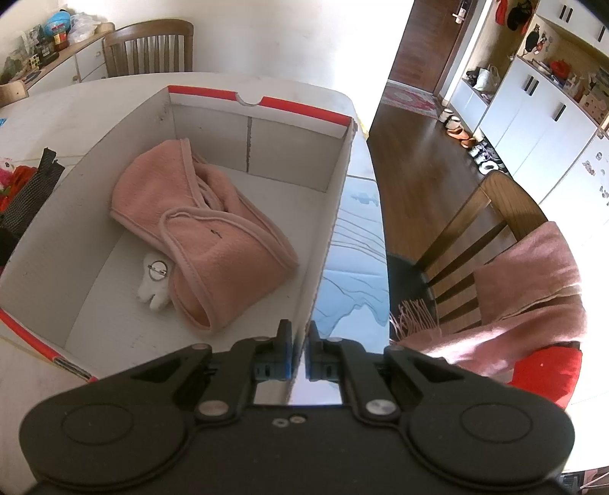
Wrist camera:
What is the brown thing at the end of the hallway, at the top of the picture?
It is a door.
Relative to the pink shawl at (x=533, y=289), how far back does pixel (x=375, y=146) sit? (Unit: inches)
How much farther pixel (x=375, y=146) is than the pink shawl at (x=533, y=289) from the camera: 53.1 inches.
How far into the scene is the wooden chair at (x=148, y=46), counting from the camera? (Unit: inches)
Looking through the camera, the wooden chair at (x=148, y=46) is about 31.9 inches away.
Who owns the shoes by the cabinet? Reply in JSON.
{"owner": null, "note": "can't tell from the photo"}
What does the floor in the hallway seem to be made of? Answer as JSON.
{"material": "wood or wood-look laminate"}
